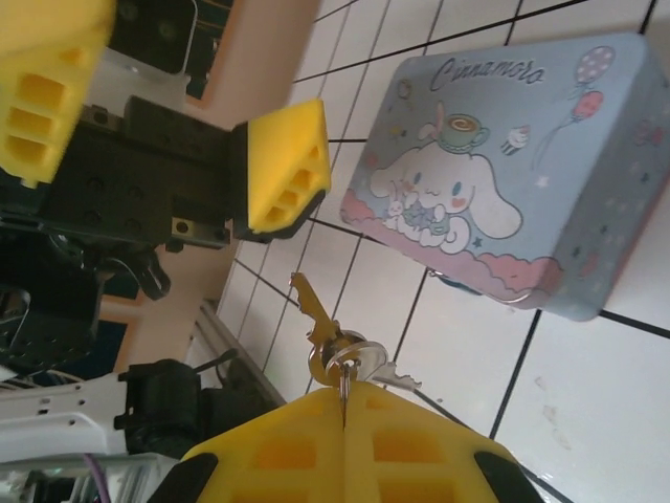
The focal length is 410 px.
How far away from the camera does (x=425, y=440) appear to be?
0.229 ft

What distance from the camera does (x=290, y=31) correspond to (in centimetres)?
70.4

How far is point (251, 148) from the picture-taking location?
0.195 m

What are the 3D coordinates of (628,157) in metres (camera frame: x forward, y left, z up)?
(0.185, -0.133, 0.044)

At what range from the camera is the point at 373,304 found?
1.238 feet

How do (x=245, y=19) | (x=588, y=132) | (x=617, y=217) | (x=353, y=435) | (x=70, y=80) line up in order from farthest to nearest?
(x=245, y=19), (x=617, y=217), (x=588, y=132), (x=70, y=80), (x=353, y=435)

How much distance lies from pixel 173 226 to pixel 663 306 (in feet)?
0.797

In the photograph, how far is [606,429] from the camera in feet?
0.686

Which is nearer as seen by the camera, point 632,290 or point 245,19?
point 632,290

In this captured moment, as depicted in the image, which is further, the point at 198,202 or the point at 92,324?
the point at 92,324

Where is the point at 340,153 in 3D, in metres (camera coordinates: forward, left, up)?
(0.488, -0.007, 0.121)

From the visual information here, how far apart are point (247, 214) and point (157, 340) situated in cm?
62.3

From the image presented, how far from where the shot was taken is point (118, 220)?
17.4cm

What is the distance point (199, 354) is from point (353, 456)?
68.5 centimetres

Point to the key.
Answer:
[312,309]

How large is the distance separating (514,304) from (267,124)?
14.1 centimetres

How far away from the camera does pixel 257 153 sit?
19.1 centimetres

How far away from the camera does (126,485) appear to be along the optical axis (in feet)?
1.892
